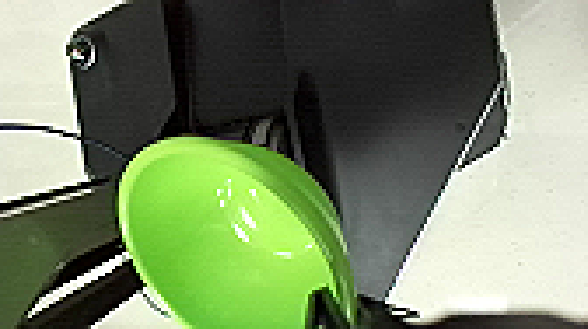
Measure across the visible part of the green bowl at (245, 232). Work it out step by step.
Actual span ≈ 11.1 cm
Endpoints: (124, 232), (341, 232)
Apparent span = 341 − 124 = 217 px
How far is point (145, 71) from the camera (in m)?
0.505
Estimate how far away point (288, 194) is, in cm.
14.0
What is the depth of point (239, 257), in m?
0.182
